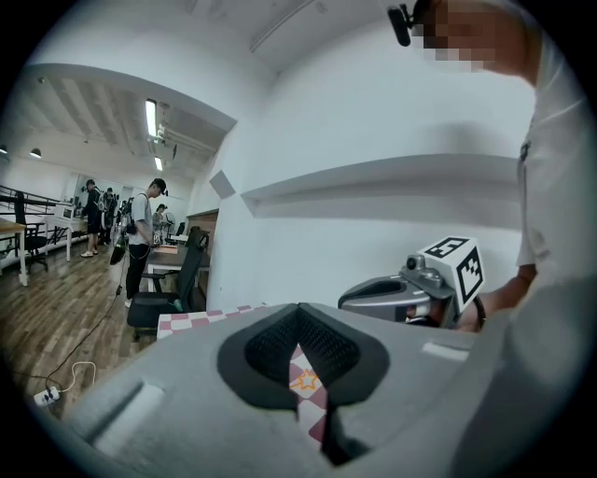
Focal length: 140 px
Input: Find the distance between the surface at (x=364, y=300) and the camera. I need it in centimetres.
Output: 14.7
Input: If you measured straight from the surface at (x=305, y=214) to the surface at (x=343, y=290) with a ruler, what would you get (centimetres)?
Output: 43.5
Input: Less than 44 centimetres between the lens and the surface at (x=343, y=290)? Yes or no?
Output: no
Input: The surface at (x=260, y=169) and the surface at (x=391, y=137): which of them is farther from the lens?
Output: surface at (x=260, y=169)
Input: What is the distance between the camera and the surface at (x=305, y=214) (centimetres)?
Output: 76.3
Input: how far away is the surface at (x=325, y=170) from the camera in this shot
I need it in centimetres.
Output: 50.4
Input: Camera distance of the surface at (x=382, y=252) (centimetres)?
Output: 48.3
